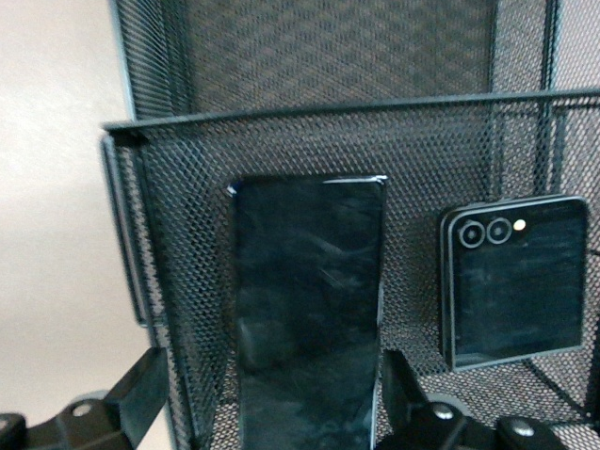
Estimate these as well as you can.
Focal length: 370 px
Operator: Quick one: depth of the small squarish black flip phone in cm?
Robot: 17.2 centimetres.
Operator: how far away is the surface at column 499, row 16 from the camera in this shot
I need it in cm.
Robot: 28.2 centimetres.
